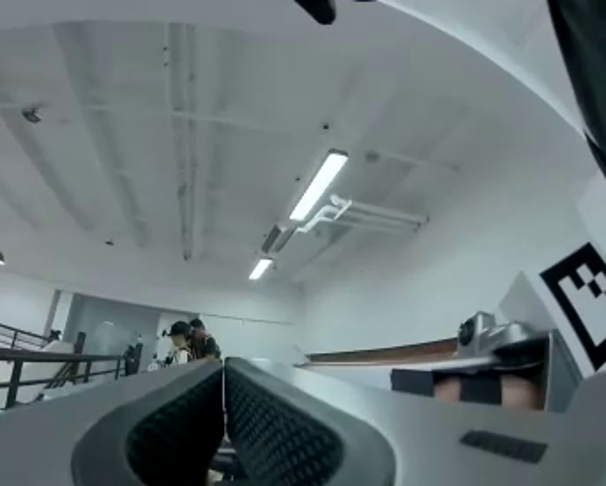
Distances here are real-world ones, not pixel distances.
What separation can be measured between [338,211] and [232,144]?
1412mm

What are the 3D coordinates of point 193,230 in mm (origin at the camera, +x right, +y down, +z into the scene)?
(-1959, -222, 4518)

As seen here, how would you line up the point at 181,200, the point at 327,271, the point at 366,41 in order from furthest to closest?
the point at 327,271, the point at 181,200, the point at 366,41

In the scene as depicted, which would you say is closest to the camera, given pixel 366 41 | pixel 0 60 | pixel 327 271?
pixel 366 41

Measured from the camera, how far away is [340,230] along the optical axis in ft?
14.516

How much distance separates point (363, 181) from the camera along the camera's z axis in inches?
134.14

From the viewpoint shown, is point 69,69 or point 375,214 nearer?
point 69,69

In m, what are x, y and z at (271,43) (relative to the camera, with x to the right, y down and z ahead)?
(-0.171, -1.638, 1.882)

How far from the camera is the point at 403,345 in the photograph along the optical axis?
11.315 ft

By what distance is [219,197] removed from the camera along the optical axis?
3.768m

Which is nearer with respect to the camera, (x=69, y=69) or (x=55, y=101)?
(x=69, y=69)

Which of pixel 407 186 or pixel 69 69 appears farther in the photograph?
pixel 407 186

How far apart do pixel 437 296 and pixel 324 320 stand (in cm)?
295.4

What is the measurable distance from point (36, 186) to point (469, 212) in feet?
21.361

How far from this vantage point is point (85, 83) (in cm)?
188.9

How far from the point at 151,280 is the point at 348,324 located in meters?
4.384

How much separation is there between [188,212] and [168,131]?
5.032 ft

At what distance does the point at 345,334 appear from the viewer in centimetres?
479.4

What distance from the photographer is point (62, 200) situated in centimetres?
353.3

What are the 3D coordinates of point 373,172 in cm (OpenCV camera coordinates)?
(87.1, -83.8, 325.2)

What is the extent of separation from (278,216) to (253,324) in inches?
121.73

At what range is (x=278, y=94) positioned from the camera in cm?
234.7

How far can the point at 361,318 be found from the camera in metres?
4.430
